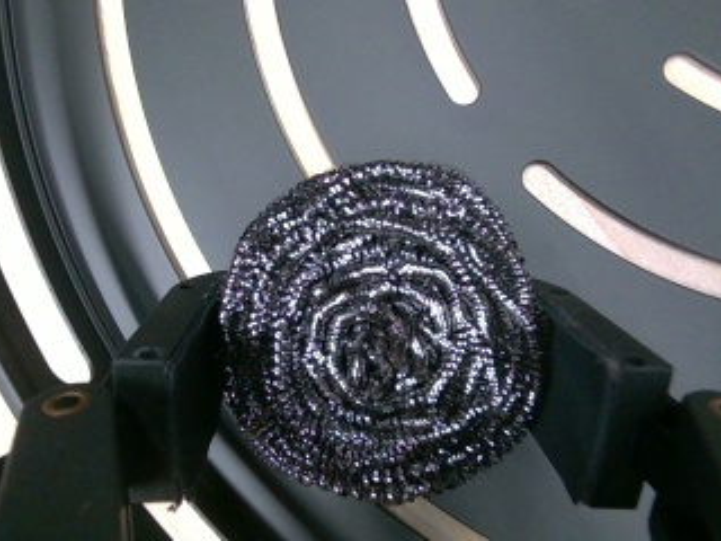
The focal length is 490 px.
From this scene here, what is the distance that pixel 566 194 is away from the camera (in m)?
0.122

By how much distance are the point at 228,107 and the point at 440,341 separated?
86mm

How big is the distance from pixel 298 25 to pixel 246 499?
115 mm

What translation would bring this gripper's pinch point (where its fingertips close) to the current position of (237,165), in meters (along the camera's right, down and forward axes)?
(-0.031, -0.034, 0.012)

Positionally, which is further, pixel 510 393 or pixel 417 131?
pixel 417 131

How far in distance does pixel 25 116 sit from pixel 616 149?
0.500ft

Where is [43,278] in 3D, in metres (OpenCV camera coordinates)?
(-0.086, 0.002, 0.125)

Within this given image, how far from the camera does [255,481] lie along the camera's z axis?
0.103m

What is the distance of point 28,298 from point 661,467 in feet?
0.471

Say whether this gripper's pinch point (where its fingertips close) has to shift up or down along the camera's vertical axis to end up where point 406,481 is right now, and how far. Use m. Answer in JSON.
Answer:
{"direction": "down", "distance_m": 0.028}

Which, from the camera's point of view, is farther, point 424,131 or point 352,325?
point 424,131

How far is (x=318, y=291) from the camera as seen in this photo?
0.078 meters

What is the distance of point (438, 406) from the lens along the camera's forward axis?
0.264 feet

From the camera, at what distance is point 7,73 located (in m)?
0.125

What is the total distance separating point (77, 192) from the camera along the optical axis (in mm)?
125

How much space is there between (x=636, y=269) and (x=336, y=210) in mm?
81

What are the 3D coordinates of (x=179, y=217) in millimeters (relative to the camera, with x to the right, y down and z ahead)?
(-48, -14, 125)

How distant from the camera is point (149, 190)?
126mm

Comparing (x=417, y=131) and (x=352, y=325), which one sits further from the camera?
(x=417, y=131)

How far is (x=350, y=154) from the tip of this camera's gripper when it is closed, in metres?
0.038

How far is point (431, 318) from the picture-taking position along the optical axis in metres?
0.079

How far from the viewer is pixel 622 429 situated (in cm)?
7.1

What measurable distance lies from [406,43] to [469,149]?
3.1cm

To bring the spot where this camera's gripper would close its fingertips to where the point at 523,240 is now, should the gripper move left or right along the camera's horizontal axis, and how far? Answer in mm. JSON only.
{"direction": "right", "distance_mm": 40}

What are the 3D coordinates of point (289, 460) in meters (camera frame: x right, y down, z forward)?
(-0.012, 0.031, 0.080)
